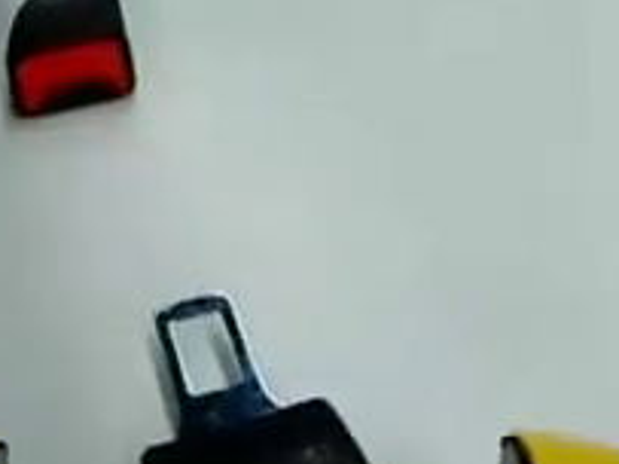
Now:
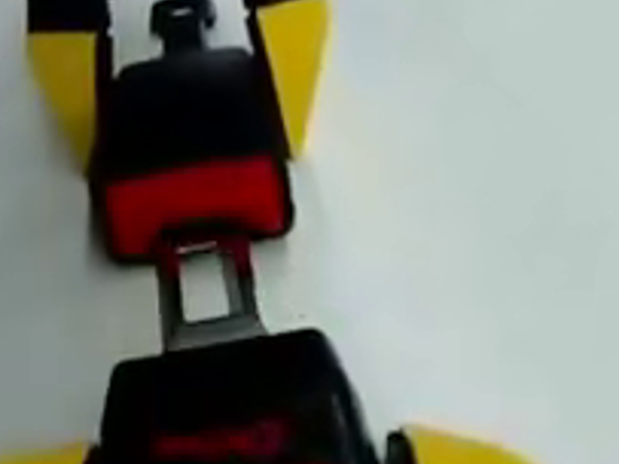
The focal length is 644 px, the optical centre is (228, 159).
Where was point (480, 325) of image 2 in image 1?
[271, 94]
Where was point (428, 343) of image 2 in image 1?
[238, 107]
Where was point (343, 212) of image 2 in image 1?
[180, 52]
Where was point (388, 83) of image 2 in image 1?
out of view
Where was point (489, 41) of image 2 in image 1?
out of view
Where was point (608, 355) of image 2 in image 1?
[358, 102]
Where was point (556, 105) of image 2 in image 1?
out of view
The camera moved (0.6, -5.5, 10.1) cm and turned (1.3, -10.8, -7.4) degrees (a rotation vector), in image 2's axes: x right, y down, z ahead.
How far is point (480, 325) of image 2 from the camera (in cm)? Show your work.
Same point in image 1: (271, 94)
Lens distortion: too large to triangulate
Depth: about 14.5 cm
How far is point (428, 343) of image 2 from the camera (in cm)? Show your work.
Same point in image 1: (238, 107)
Lens distortion: too large to triangulate
Depth: about 14.3 cm
